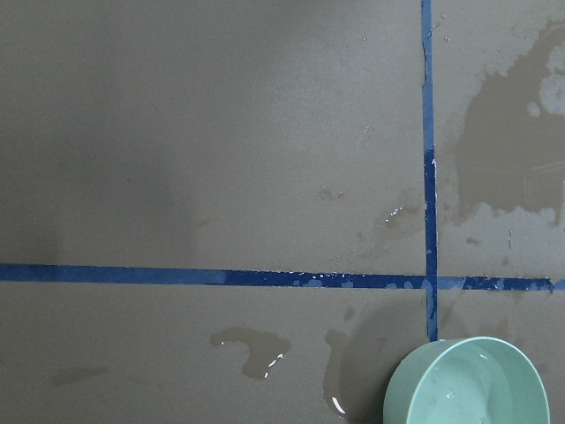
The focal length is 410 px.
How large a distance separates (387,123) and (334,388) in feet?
0.653

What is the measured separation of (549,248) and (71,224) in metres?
0.378

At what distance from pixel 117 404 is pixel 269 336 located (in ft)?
0.323

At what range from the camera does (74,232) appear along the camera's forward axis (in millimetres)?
241

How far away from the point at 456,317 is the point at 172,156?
24.5 centimetres

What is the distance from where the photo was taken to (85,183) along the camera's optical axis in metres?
0.246

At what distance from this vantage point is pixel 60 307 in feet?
0.772

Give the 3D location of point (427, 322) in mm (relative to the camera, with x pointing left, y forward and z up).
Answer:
(-110, 312, -82)

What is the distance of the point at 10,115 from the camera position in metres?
0.237

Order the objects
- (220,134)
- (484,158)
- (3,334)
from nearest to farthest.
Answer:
1. (3,334)
2. (220,134)
3. (484,158)

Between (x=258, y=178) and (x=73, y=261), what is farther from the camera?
(x=258, y=178)

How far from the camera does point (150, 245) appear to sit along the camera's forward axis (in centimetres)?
25.4

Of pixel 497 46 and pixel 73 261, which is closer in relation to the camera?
pixel 73 261

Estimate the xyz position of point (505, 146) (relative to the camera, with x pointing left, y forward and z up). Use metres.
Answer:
(-0.192, 0.354, 0.059)

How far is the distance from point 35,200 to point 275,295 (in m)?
0.157

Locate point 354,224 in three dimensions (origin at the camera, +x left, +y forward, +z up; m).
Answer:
(-0.052, 0.301, -0.008)

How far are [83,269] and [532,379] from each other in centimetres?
30.9

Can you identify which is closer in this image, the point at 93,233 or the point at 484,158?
the point at 93,233

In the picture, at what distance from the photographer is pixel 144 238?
0.832 feet

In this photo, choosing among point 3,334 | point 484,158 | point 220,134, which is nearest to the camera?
point 3,334

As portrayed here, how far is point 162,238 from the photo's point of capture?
0.257m

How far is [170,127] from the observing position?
265mm

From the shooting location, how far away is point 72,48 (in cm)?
25.1
